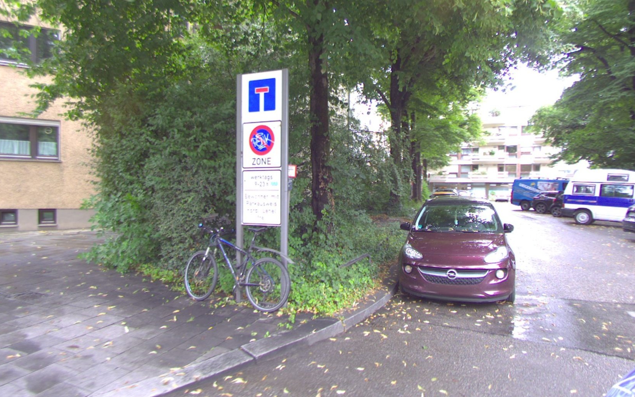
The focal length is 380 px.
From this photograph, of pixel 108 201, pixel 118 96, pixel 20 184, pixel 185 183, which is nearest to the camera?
pixel 185 183

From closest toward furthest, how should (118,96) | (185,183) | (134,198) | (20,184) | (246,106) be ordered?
(246,106) → (185,183) → (134,198) → (118,96) → (20,184)

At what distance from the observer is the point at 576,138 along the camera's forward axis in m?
25.7

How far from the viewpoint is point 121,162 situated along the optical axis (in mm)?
7241

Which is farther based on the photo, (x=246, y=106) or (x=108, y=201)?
(x=108, y=201)

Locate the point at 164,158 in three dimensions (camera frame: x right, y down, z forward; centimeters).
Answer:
(-236, -59, 591)

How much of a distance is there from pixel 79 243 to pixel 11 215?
13.0 ft

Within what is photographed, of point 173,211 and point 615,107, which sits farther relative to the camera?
point 615,107

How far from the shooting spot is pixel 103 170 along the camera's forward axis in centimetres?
745

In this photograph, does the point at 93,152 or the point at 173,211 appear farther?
the point at 93,152

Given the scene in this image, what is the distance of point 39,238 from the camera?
34.5 ft

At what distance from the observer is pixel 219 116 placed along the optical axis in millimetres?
6786

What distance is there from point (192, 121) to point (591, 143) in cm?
2886

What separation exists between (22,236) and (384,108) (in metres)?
10.9

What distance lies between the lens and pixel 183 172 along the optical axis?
236 inches

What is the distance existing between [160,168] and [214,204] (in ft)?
3.84

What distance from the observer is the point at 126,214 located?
636cm

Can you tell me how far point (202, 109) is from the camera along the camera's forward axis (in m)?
6.33

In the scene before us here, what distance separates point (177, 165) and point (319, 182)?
2.75m

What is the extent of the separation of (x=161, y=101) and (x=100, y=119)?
208 centimetres

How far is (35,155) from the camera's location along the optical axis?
12.0 metres

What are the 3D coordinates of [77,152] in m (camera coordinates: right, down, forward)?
(-7.79, -1.44, 12.46)

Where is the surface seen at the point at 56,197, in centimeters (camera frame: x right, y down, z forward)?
(-830, -4, 1222)
